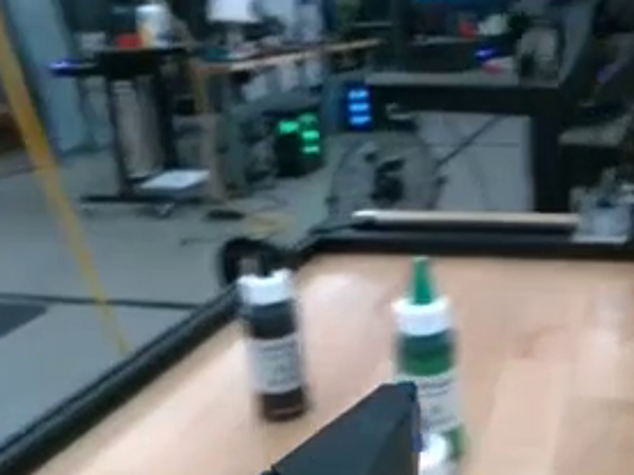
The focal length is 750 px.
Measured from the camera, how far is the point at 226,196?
4741 mm

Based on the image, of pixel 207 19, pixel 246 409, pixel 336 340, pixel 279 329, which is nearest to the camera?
pixel 279 329

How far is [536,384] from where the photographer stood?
49.8 centimetres

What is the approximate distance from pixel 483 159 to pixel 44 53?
3.065m

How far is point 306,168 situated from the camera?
4.947 metres

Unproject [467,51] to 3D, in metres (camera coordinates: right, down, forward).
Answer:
(0.277, -0.342, 1.354)

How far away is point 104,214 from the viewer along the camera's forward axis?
4879 mm

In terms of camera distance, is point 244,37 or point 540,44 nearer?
point 540,44

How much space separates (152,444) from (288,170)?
4.465 m

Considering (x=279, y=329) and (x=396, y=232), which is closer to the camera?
(x=279, y=329)

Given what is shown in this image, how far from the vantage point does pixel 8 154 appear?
599.5cm

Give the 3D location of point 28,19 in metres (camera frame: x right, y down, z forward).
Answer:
(-1.749, -1.355, 5.143)

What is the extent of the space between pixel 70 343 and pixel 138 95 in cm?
223.6

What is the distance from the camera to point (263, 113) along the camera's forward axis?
4.852 metres

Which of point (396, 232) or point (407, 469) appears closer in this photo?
point (407, 469)

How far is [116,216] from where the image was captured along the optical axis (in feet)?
15.697

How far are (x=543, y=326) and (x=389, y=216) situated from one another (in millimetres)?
337

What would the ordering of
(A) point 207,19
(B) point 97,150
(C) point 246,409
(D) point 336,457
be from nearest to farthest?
(D) point 336,457, (C) point 246,409, (A) point 207,19, (B) point 97,150

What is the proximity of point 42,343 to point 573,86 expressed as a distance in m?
2.848

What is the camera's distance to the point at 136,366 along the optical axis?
0.577m

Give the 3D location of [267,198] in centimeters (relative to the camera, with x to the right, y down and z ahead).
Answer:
(-27.3, -23.1, 464.9)

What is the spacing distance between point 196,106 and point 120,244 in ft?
3.499

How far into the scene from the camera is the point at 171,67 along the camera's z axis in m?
4.696
